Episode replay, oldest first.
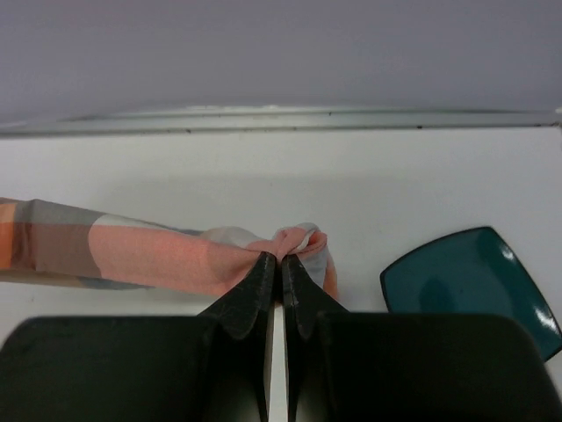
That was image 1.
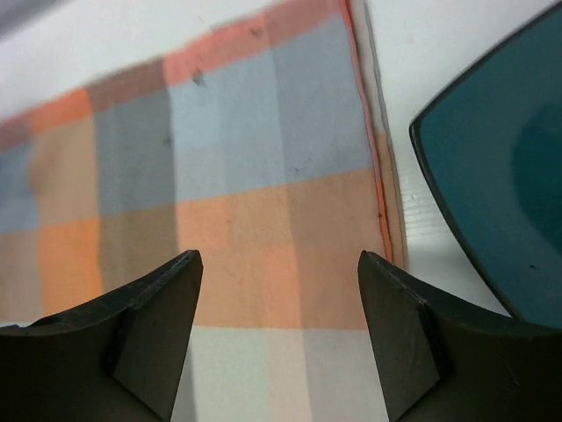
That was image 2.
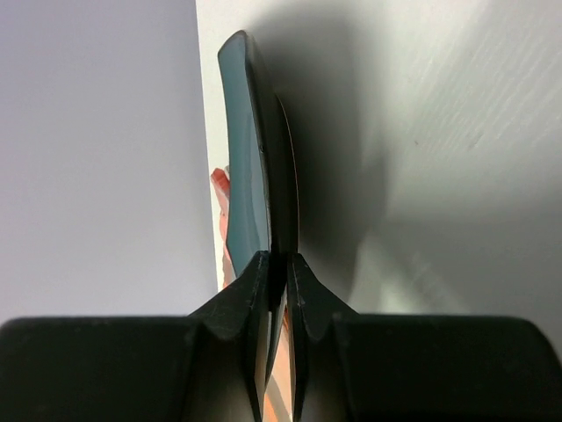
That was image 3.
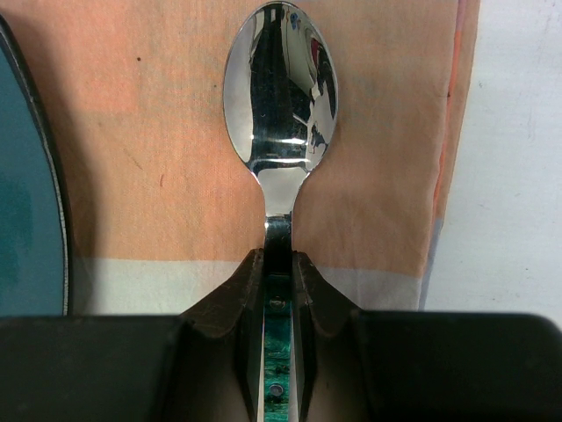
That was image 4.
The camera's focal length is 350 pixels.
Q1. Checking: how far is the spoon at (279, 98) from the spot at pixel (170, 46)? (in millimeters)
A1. 49

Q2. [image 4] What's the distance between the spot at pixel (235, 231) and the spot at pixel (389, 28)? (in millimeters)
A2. 100

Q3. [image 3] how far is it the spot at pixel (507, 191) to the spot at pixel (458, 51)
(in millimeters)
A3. 37

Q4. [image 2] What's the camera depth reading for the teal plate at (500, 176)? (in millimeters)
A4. 182

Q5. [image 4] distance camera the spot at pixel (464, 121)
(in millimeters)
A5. 139

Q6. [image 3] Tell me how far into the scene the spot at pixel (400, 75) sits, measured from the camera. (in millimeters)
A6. 107

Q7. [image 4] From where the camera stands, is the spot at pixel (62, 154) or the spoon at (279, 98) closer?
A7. spoon at (279, 98)

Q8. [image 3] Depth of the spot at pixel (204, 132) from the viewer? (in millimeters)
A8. 541

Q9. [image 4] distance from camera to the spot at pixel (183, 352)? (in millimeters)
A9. 40

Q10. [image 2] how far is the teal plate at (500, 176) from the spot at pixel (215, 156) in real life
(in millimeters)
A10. 198

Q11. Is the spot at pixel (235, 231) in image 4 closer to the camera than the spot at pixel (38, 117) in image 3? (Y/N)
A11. Y

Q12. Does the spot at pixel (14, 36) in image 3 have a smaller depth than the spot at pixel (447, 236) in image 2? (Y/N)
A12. N

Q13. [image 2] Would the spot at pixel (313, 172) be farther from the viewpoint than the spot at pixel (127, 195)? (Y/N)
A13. N

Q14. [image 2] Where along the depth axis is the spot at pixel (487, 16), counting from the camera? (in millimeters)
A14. 203

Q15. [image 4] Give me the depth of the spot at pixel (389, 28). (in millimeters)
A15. 130

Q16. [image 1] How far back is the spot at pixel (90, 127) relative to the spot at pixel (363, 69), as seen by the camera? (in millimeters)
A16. 144

